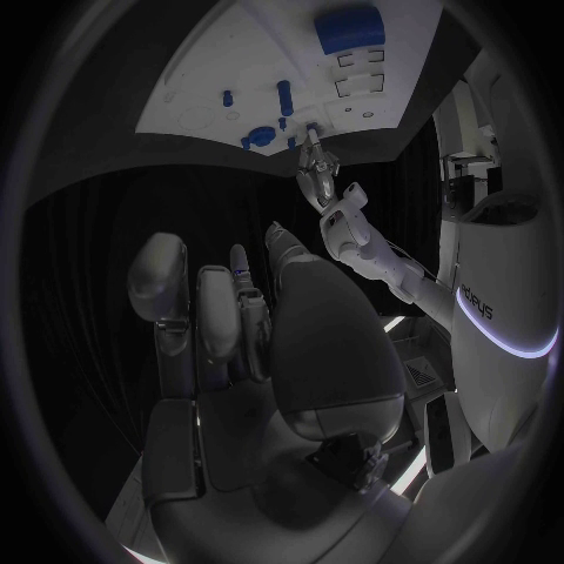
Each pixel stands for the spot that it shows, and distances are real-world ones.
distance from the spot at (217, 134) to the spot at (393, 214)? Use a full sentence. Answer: The spot at (217, 134) and the spot at (393, 214) are 1379 mm apart.
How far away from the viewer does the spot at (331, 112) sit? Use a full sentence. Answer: The spot at (331, 112) is at a depth of 227 mm.
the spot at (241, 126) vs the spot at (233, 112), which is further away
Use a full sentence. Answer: Of the spot at (241, 126) and the spot at (233, 112), the more remote from the camera is the spot at (241, 126).
